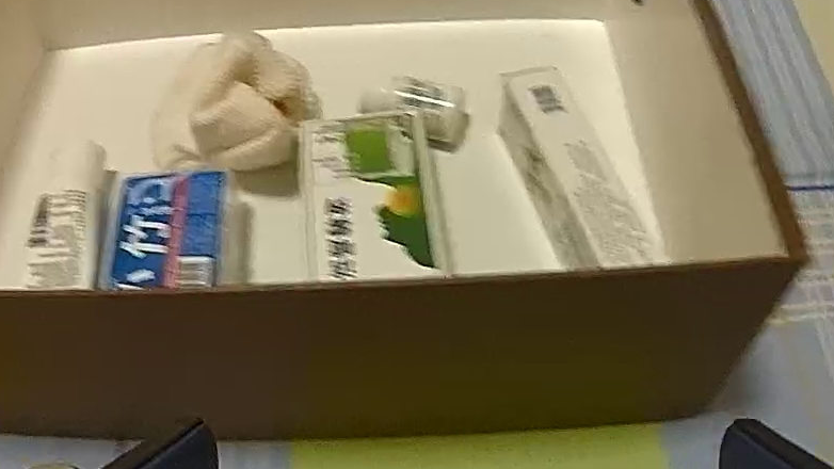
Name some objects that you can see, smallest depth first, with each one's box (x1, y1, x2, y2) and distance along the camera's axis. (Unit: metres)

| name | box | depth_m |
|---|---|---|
| blue soap box | [101, 169, 231, 290] | 0.318 |
| white cardboard box | [499, 67, 658, 269] | 0.320 |
| small white bottle | [26, 141, 106, 290] | 0.330 |
| beige cloth | [153, 33, 317, 172] | 0.336 |
| small white bottle | [359, 76, 468, 149] | 0.371 |

